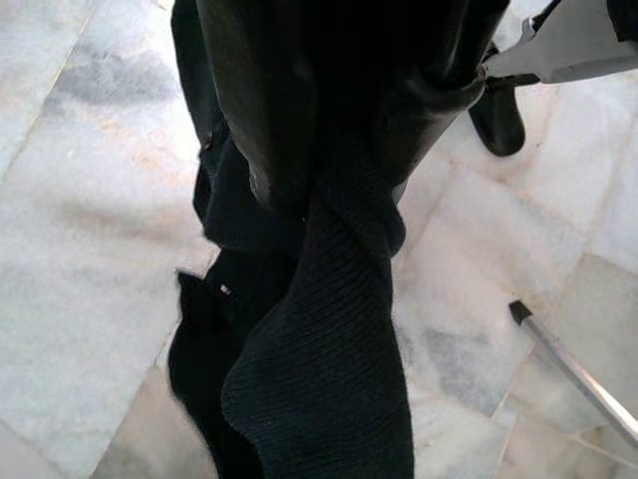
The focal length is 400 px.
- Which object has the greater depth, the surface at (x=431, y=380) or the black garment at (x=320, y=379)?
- The surface at (x=431, y=380).
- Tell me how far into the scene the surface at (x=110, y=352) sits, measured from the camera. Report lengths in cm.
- 62.7 cm.
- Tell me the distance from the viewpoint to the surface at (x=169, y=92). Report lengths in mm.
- 606 mm.
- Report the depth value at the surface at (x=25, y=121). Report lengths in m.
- 0.595 m.
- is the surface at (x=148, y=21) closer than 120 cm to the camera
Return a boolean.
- True
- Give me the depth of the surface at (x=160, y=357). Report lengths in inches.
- 24.9 in.
